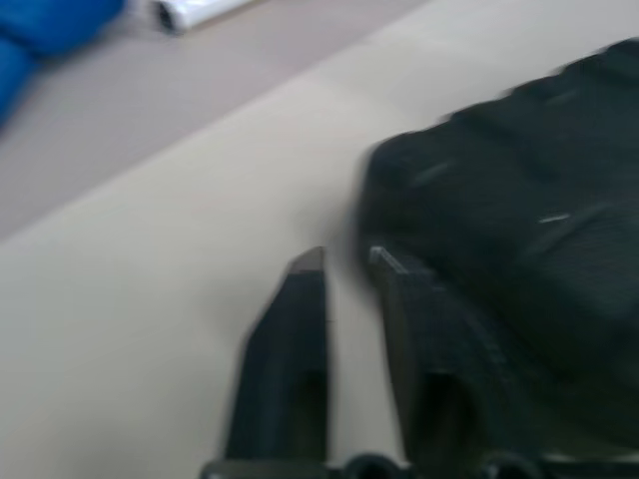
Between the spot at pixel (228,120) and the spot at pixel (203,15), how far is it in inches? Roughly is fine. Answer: 5 in
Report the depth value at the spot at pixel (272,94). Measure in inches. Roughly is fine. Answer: 9 in
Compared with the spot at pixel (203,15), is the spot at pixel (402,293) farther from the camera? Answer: No
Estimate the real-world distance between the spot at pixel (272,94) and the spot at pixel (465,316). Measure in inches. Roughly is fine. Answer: 7 in
